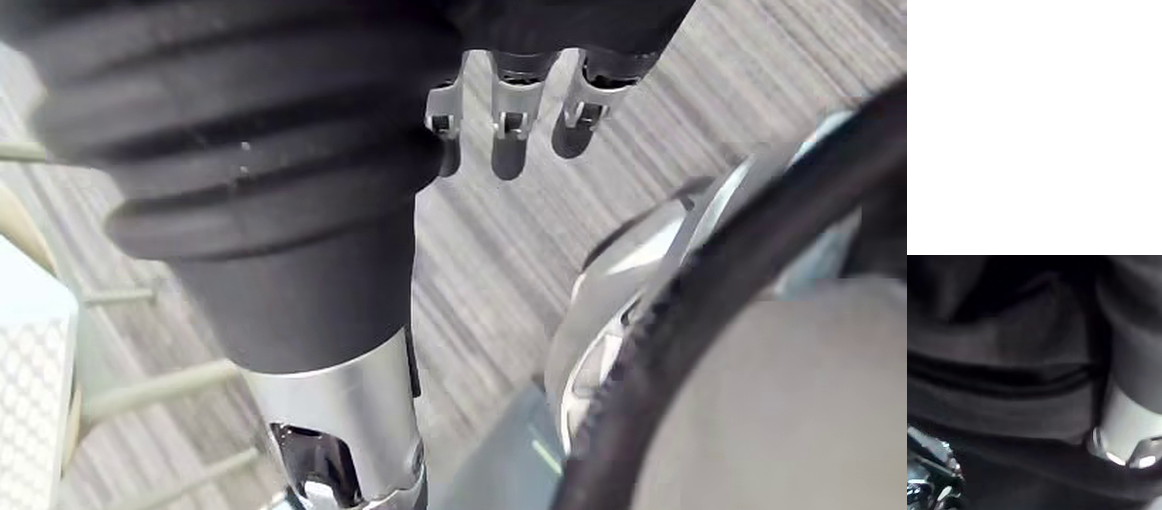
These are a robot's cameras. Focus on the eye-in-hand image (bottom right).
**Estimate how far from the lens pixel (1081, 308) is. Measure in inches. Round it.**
It's about 3 in away.

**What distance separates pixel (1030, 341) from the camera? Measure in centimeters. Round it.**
That's 7 cm.

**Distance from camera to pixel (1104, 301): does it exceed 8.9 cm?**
No

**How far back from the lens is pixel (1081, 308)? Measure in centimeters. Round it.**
Pixel (1081, 308) sits about 7 cm away.

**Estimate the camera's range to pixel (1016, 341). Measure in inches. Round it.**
Its depth is about 3 in.

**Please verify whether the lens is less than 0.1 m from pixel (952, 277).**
Yes

